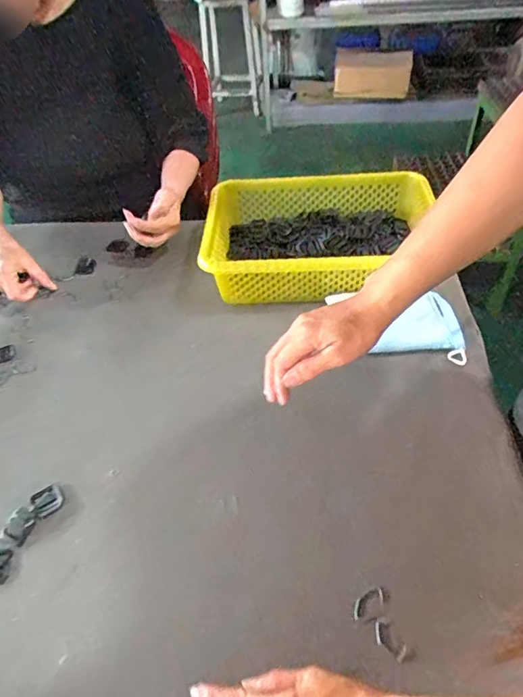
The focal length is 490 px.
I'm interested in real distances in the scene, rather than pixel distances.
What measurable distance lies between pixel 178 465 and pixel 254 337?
0.221 metres

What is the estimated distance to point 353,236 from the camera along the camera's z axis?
806 millimetres

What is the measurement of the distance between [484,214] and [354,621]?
0.361m

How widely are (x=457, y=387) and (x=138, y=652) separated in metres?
0.447

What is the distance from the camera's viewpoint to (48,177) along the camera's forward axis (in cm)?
112.0

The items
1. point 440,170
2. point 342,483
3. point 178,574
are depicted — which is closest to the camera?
point 178,574

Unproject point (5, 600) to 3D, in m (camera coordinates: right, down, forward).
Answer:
(-0.241, 0.237, 0.456)

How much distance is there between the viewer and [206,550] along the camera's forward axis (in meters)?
0.480

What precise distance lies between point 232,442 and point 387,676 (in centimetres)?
27.2

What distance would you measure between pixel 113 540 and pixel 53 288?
449 mm

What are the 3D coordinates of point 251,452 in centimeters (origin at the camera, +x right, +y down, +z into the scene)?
(-1.1, 11.9, 55.8)

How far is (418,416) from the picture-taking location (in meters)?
0.581

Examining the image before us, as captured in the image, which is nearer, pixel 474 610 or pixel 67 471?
pixel 474 610

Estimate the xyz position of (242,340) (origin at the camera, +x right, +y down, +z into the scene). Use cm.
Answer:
(-2.7, -1.2, 69.0)

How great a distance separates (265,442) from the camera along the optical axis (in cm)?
56.8

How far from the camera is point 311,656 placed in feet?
1.329

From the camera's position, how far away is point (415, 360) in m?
0.629

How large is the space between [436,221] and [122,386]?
17.19 inches

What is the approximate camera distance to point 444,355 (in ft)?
2.062

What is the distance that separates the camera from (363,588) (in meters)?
0.443

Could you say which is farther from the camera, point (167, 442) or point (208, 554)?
point (167, 442)

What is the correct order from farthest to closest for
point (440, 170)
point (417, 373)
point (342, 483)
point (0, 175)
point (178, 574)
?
1. point (440, 170)
2. point (0, 175)
3. point (417, 373)
4. point (342, 483)
5. point (178, 574)

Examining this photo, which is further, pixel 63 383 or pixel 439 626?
pixel 63 383
